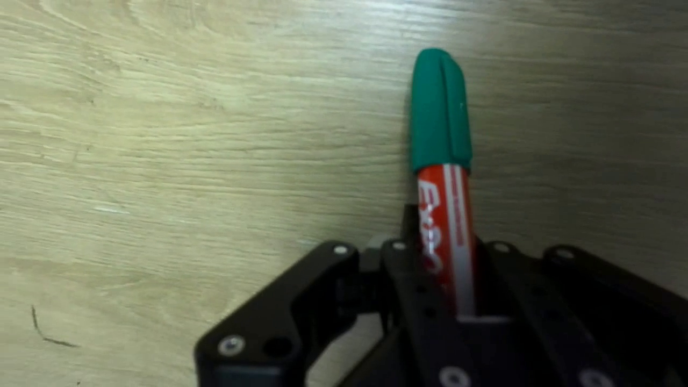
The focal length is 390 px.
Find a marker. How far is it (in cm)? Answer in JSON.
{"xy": [441, 132], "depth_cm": 15.4}
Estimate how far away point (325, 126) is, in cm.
20.3
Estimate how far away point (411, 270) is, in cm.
11.0
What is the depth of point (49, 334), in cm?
27.4
